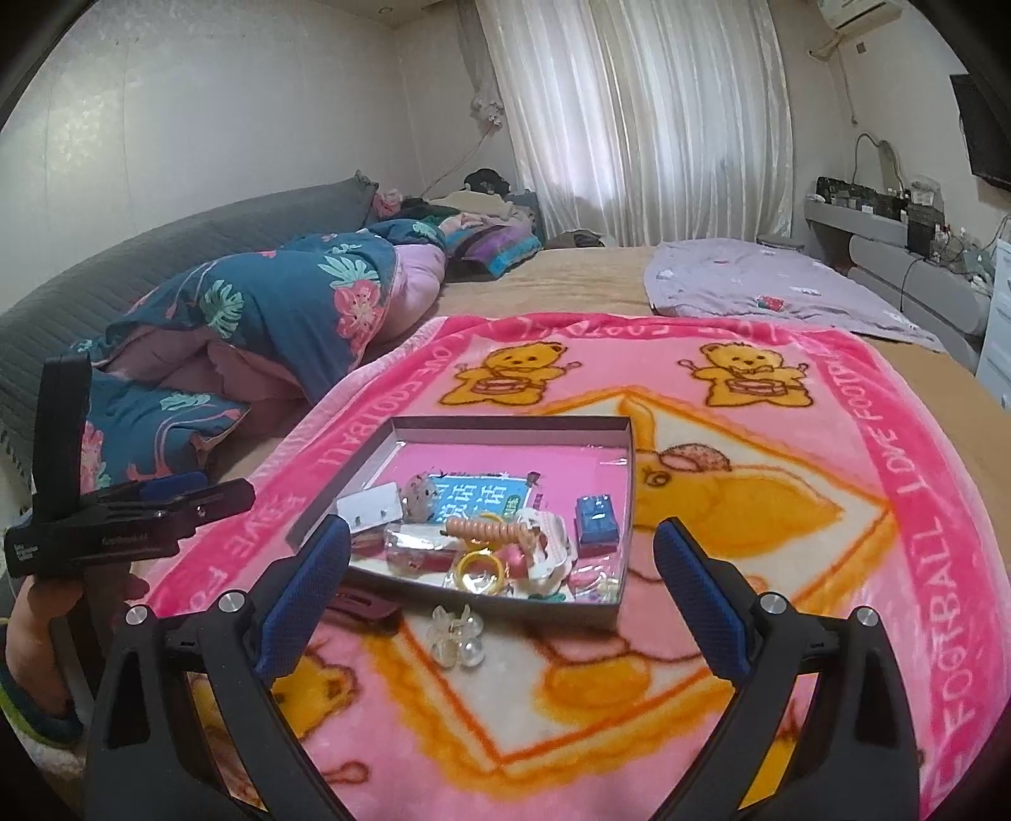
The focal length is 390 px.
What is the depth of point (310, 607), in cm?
8.2
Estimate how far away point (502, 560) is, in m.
0.282
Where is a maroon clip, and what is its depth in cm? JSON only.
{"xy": [364, 604], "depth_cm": 27.4}
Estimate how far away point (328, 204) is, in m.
1.616
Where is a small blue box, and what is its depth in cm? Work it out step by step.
Location: (596, 518)
Endpoints: (575, 528), (618, 523)
Span in pixels = √((618 - 575)² + (528 - 523)²) = 43 px
Real span ≈ 3.4 cm
Depth = focal length · real span / span in pixels = 390 · 3.4 / 43 = 30.8 cm
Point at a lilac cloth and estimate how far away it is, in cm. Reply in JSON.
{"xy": [759, 285], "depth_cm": 80.2}
